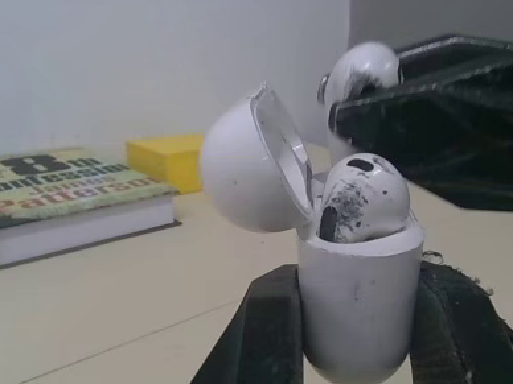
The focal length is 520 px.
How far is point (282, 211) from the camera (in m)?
0.074
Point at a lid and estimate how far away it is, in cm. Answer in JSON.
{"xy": [254, 159], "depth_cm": 7.0}
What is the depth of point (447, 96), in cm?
8.0
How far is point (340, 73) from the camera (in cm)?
9.4
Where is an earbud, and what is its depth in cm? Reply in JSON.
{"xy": [366, 192], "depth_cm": 7.6}
